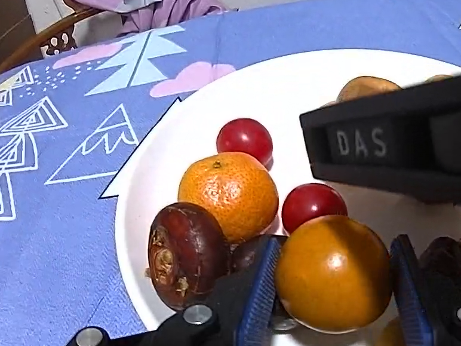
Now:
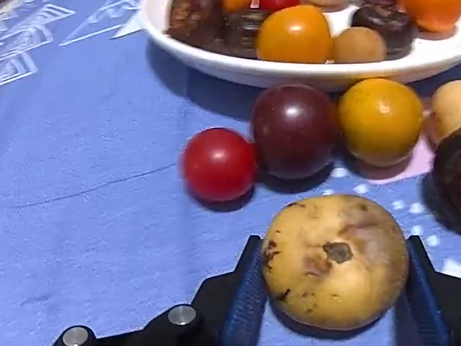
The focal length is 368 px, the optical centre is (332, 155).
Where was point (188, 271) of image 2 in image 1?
out of view
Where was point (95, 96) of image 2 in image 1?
[77, 305]
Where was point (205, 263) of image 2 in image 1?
out of view
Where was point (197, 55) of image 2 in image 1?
out of view
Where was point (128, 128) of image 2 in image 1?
out of view
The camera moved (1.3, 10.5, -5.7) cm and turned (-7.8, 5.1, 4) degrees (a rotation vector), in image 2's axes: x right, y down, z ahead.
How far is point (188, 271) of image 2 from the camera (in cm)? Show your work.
Same point in image 1: out of view, so can't triangulate
Estimated depth: about 13.0 cm
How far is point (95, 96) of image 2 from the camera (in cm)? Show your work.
Same point in image 1: (77, 305)
Lens distortion: too large to triangulate
Estimated depth: about 19.9 cm
